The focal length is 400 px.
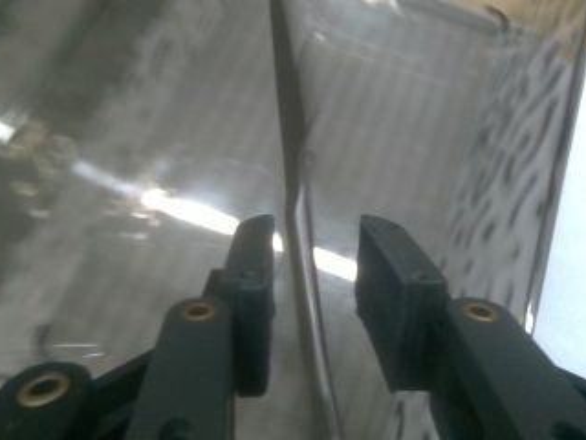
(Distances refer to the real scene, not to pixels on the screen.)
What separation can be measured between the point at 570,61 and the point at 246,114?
0.133 meters

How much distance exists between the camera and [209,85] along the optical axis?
20.3 centimetres

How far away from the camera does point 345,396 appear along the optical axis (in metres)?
0.168

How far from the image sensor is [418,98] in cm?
21.4

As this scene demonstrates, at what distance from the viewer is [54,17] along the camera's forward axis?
20.7cm

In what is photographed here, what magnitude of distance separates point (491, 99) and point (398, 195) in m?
0.072

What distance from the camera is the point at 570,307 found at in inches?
7.49

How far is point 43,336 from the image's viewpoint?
16.4 centimetres

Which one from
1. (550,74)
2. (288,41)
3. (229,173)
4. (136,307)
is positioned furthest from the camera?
(288,41)

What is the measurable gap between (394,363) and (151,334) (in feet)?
0.401

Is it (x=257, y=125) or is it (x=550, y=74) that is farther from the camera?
(x=257, y=125)

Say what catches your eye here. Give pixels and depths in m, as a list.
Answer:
- knife [295, 184]: 0.192 m

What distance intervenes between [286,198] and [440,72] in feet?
0.372

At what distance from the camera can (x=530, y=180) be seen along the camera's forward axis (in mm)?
133

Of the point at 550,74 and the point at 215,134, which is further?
the point at 215,134

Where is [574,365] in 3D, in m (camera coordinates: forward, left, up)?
(0.183, -0.127, -0.066)

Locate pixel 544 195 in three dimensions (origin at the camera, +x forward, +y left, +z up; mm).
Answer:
(120, -75, 7)

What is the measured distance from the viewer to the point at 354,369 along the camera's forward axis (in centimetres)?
17.1
